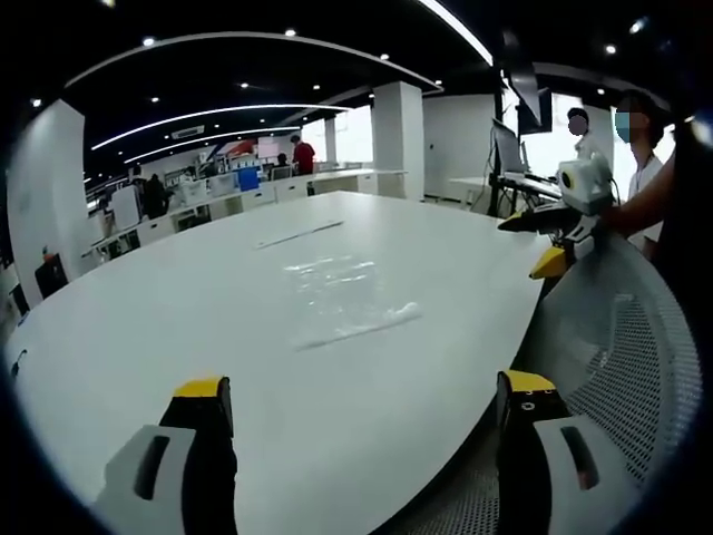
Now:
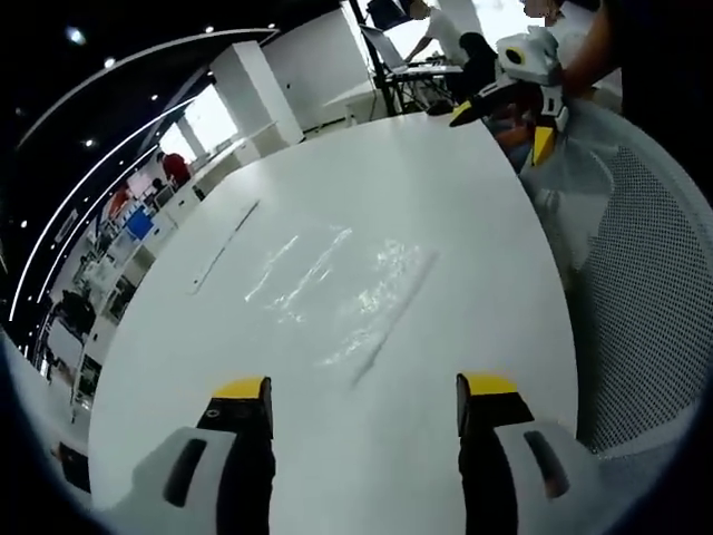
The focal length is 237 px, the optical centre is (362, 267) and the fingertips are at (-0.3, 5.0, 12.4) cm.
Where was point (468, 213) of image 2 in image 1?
[470, 304]
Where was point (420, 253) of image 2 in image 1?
[414, 308]
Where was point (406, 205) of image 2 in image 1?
[433, 278]
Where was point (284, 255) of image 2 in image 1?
[332, 262]
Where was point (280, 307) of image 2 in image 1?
[302, 290]
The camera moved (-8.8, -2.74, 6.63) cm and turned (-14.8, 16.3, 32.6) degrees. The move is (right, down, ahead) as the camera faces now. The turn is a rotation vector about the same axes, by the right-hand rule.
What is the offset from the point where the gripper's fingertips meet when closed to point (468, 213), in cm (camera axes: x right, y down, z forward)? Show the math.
Same point in image 1: (470, 304)
Lens distortion: small
Without the rotation = (470, 304) rotated by (14.8, -16.3, -32.6) degrees = (387, 203)
Shift in x = 387 − 468 = -81 px
Pixels from centre = 387 − 362 = 25 px
Depth = (focal length × move right − pixels from centre × move ahead) ÷ shift = (237 × (-8.8) − 25 × 6.63) ÷ (-81) = (-2085.6 − 165.75) ÷ (-81) = -2251.35 ÷ (-81) = 27.8 cm
Right of the camera ≈ 13.7 cm
Down from the camera ≈ -7.0 cm
Offset = (right, down, depth) − fingertips = (13.7, -7.0, 27.8) − (-0.3, 5.0, 12.4) = (14.0, -12.0, 15.4) cm
Between the fingers? no
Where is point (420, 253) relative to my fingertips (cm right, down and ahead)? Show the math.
Same point in image 1: (414, 308)
Lens distortion: small
Without the rotation = (414, 308) rotated by (14.8, -16.3, -32.6) degrees = (345, 234)
Shift in x = 345 − 420 = -75 px
Pixels from centre = 345 − 362 = -17 px
Depth = (focal length × move right − pixels from centre × move ahead) ÷ shift = (237 × (-8.8) − (-17) × 6.63) ÷ (-75) = (-2085.6 − (-112.71)) ÷ (-75) = -1972.89 ÷ (-75) = 26.3 cm
Right of the camera = (x − centre x) × depth ÷ focal length = (420 − 362) × 26.3 ÷ 237 = 6.4 cm
Down from the camera = (y − centre y) × depth ÷ focal length = (253 − 267) × 26.3 ÷ 237 = -1.6 cm
Offset = (right, down, depth) − fingertips = (6.4, -1.6, 26.3) − (-0.3, 5.0, 12.4) = (6.7, -6.6, 13.9) cm
Between the fingers? no
